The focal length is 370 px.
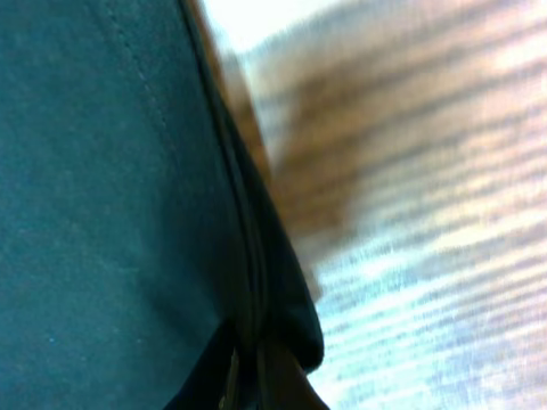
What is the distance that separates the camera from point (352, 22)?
0.275 ft

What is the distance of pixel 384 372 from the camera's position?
118mm

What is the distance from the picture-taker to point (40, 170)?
94 millimetres

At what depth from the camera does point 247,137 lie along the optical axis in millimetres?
93

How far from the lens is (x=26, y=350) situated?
11.5cm

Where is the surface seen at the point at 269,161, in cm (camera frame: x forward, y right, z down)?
(9.5, -0.1, -1.1)

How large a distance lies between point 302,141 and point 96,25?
5.6 centimetres

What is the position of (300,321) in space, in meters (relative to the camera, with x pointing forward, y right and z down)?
(0.107, 0.007, 0.033)

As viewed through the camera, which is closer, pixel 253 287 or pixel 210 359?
pixel 210 359

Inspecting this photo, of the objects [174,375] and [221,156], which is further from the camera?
[174,375]

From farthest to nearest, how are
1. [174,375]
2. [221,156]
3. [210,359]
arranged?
[174,375] > [221,156] > [210,359]

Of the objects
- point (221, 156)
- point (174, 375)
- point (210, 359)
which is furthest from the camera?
point (174, 375)

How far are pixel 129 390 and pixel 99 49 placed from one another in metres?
0.105

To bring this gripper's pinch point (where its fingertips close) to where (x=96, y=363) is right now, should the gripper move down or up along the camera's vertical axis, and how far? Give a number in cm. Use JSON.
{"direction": "down", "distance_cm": 1.7}

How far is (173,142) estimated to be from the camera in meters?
0.091

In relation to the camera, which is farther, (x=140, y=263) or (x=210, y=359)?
(x=140, y=263)

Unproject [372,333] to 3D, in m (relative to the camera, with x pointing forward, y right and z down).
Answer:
(0.113, 0.029, 0.038)

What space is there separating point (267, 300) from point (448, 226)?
52 mm

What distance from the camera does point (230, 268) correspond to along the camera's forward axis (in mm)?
100

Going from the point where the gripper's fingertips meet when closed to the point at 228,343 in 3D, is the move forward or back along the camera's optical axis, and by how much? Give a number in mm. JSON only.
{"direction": "back", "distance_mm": 19}

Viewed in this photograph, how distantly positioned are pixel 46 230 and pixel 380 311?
99 millimetres

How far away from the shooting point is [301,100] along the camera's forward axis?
0.090 meters

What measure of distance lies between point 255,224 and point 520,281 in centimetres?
7.4

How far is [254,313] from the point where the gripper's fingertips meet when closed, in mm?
9

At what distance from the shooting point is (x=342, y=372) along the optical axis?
0.118 meters

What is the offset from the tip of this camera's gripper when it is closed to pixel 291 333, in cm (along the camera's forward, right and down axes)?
(1.2, 1.2, 0.2)

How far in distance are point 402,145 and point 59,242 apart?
0.317 feet
